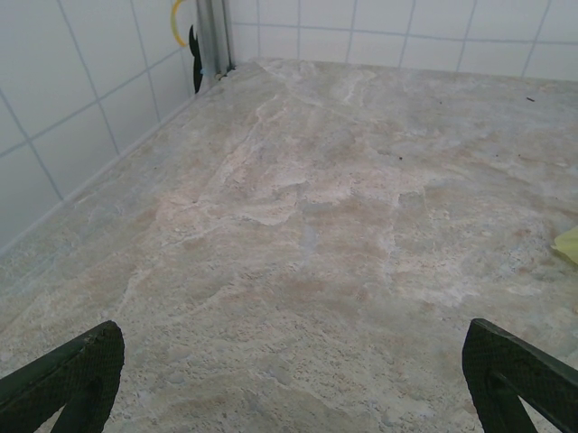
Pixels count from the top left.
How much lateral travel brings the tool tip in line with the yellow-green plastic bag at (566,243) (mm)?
My estimate is 159 mm right.
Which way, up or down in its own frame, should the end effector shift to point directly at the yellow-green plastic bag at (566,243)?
Go down.
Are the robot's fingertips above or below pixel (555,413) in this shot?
The robot's fingertips appear above pixel (555,413) in the shot.
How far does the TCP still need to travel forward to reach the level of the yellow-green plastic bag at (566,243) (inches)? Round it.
Roughly 4 in.
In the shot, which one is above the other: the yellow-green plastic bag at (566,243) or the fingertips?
The yellow-green plastic bag at (566,243) appears above the fingertips in the shot.
